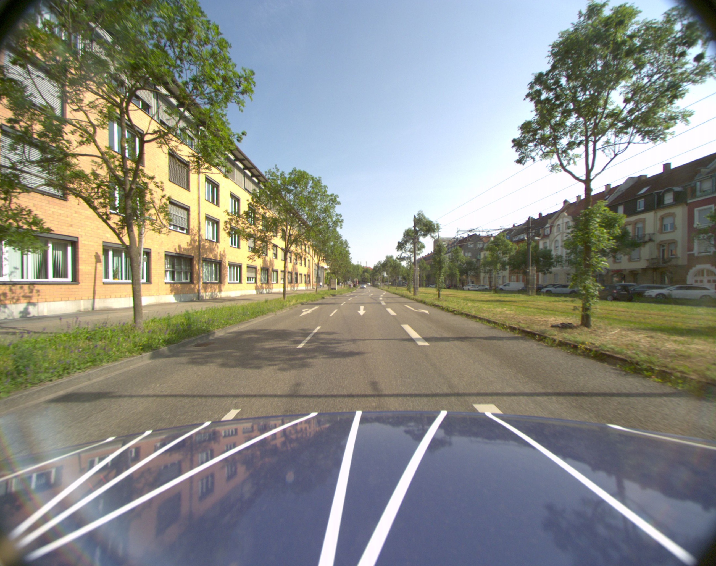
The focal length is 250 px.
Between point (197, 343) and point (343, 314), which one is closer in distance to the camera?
point (197, 343)

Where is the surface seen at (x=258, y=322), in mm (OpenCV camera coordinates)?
(-4425, 1604, 11086)

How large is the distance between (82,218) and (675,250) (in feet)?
177

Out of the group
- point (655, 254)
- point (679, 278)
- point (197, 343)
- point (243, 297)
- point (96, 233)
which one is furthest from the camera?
point (655, 254)

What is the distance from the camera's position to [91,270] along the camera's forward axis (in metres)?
11.6

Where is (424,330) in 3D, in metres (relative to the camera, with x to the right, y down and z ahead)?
(2.20, 1.50, 8.51)

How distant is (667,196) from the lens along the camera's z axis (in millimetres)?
31269

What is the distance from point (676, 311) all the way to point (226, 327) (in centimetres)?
1986

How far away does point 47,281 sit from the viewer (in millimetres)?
10245

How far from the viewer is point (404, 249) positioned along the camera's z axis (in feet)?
103

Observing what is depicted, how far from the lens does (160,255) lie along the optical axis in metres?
15.6

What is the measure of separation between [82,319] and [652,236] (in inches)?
2137

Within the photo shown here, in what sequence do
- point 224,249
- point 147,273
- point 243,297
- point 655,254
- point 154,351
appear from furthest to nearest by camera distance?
point 655,254 → point 243,297 → point 224,249 → point 147,273 → point 154,351

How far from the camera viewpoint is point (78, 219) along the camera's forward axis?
11.1 meters

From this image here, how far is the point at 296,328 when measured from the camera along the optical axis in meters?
9.45

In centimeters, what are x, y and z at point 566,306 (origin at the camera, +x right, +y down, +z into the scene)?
(1238, 121, 1503)

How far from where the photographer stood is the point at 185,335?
288 inches

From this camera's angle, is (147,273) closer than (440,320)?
No

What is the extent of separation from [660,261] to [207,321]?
49715mm

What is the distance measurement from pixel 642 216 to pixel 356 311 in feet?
143

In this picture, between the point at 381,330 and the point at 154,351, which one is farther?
the point at 381,330

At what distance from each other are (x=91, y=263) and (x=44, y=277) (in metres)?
2.26

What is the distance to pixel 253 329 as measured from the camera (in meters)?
9.52
